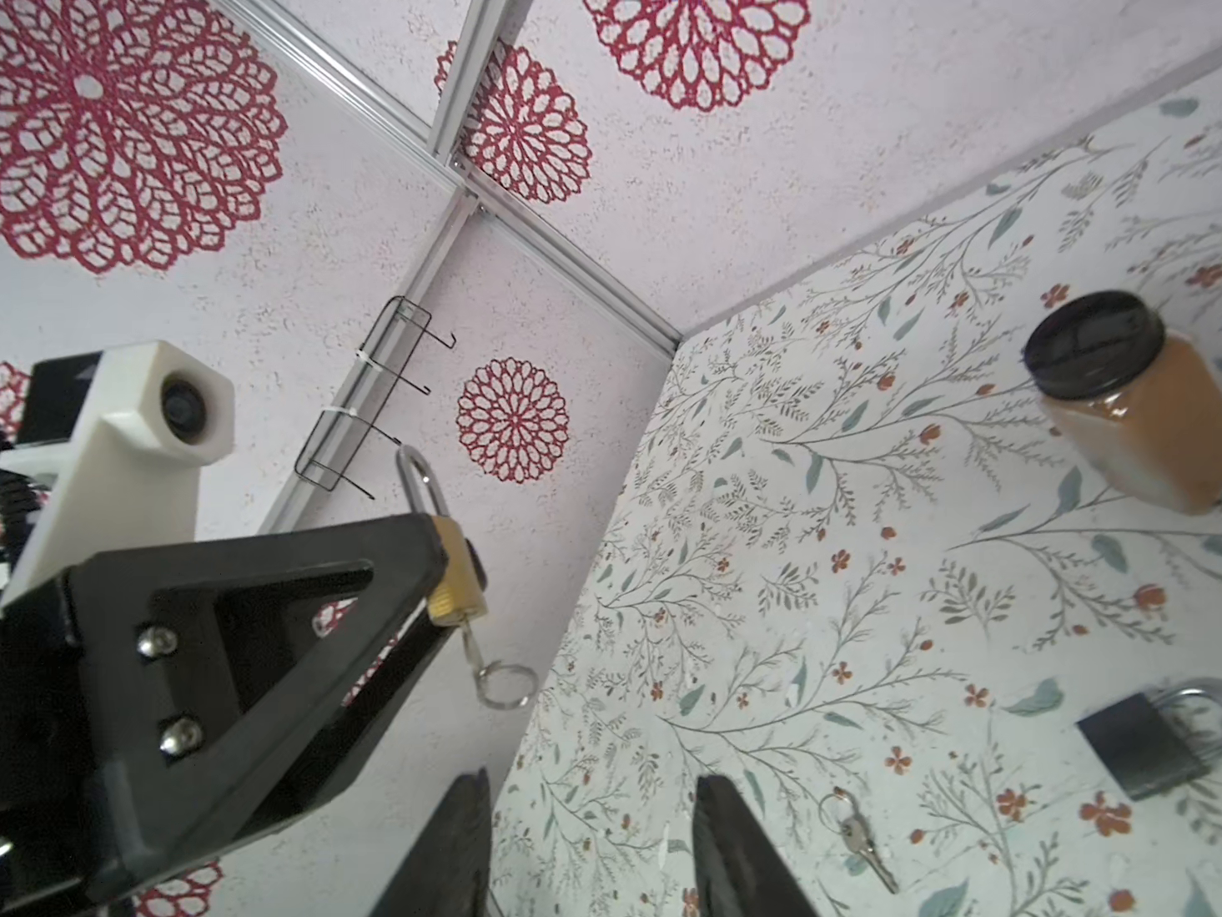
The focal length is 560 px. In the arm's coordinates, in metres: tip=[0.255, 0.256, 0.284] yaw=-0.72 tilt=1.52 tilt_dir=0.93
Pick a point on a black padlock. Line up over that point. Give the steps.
Black padlock: pixel (1151, 759)
Going straight down, the gripper lands: below the picture
Gap right in the picture: about 0.038 m
Gap up in the picture: about 0.081 m
Picture right, in the arm's axes = (cos(yaw), sin(yaw)) = (cos(-0.72), sin(-0.72)) = (0.752, -0.659)
Picture up, in the arm's axes = (-sin(yaw), cos(yaw)) = (0.659, 0.752)
Move = gap right * picture right + gap up * picture up = 0.038 * (0.752, -0.659) + 0.081 * (0.659, 0.752) = (0.082, 0.036) m
Goal = tip + move = (0.255, 0.256) + (0.082, 0.036) = (0.337, 0.292) m
Distance to move = sqrt(0.082^2 + 0.036^2) = 0.090 m
Already lined up (within 0.02 m)? 0.090 >= 0.02, so no
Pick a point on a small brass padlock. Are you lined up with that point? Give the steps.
Small brass padlock: pixel (461, 596)
Going straight down, the gripper lands: below the picture
Gap right in the picture: about -0.021 m
Gap up in the picture: about 0.054 m
Picture right, in the arm's axes = (cos(yaw), sin(yaw)) = (cos(-0.72), sin(-0.72)) = (0.752, -0.659)
Picture up, in the arm's axes = (-sin(yaw), cos(yaw)) = (0.659, 0.752)
Move = gap right * picture right + gap up * picture up = -0.021 * (0.752, -0.659) + 0.054 * (0.659, 0.752) = (0.020, 0.054) m
Goal = tip + move = (0.255, 0.256) + (0.020, 0.054) = (0.275, 0.310) m
Distance to move = sqrt(0.020^2 + 0.054^2) = 0.058 m
Lined up (within 0.02 m)? 0.058 >= 0.02, so no
